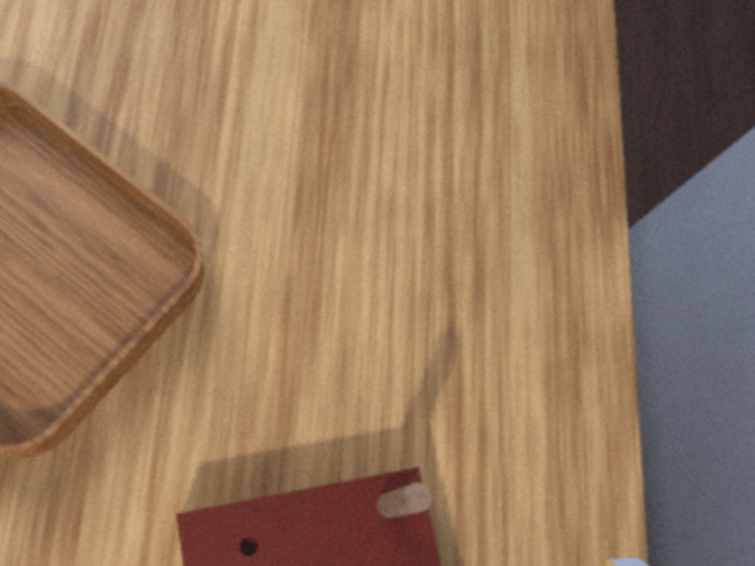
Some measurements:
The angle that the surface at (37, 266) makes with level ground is 0 deg.
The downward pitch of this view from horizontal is 66 deg.
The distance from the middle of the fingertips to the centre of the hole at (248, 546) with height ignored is 16mm.
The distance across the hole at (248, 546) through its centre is 9mm.
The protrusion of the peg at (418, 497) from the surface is 58mm.
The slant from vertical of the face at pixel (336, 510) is 90 deg.
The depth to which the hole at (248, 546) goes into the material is 6mm.
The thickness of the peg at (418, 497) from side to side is 11mm.
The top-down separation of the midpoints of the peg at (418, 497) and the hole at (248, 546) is 69mm.
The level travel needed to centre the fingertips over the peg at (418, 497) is 66mm.
